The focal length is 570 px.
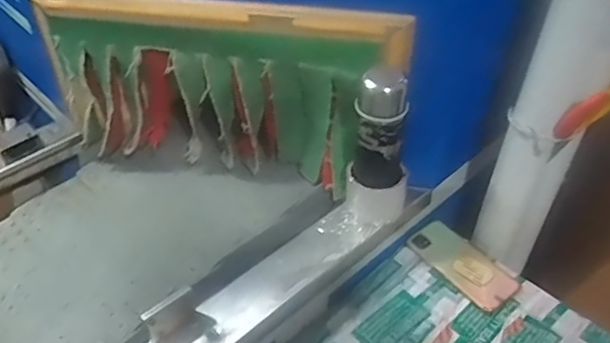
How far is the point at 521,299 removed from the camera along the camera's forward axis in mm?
847

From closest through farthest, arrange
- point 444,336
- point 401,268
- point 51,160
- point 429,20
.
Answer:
1. point 429,20
2. point 444,336
3. point 401,268
4. point 51,160

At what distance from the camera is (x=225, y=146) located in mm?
922

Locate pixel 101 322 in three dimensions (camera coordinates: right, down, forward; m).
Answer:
(-0.283, 0.209, 0.801)

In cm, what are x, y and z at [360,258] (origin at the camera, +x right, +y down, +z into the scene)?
(7.9, 12.4, 83.6)

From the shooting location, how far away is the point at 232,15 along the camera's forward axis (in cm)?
77.7

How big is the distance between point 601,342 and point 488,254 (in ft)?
0.631

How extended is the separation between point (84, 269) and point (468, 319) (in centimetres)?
56.7

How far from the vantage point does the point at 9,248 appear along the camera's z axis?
2.955ft

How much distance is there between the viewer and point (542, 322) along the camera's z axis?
82.4 cm

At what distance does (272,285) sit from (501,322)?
0.325 m

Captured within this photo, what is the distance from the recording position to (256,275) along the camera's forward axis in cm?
78.7

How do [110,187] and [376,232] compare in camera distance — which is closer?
[376,232]

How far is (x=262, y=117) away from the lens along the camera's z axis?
34.80 inches

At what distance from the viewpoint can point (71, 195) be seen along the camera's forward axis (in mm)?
957

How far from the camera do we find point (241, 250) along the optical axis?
82.3 centimetres

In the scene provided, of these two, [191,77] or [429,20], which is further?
[191,77]

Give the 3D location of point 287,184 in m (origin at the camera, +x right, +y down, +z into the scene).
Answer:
(-0.029, 0.021, 0.918)

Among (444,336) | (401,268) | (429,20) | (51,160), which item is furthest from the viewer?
(51,160)

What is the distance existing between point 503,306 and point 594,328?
4.81 inches

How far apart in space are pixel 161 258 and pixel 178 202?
105mm

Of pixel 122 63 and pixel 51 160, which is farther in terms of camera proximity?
pixel 51 160

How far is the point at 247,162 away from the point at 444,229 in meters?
0.335
